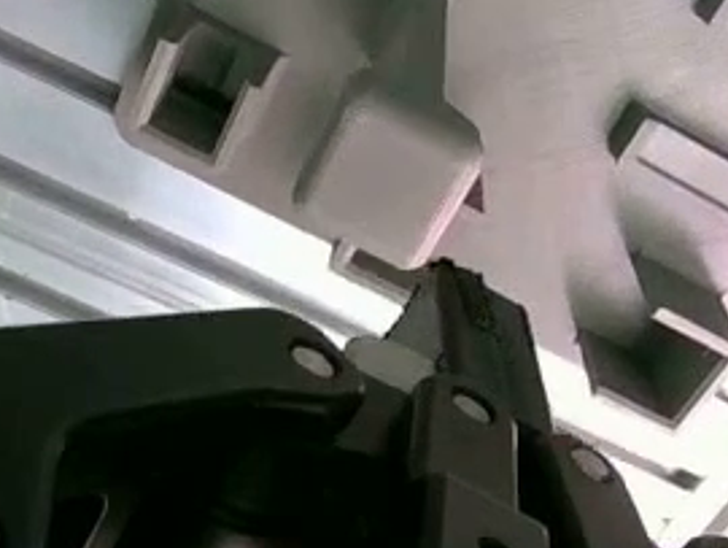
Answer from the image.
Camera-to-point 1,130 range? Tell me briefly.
The depth is 35.7cm.

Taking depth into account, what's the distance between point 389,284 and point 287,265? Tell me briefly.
My estimate is 5.9cm.

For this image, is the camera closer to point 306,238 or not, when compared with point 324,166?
No.

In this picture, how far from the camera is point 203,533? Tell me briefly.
I'd estimate 11.1cm.

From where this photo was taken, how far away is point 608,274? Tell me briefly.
Roughly 35.8cm.

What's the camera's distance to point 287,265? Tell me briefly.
Estimated at 37.1cm.

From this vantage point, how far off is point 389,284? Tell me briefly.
Point 389,284 sits about 32.3cm away.

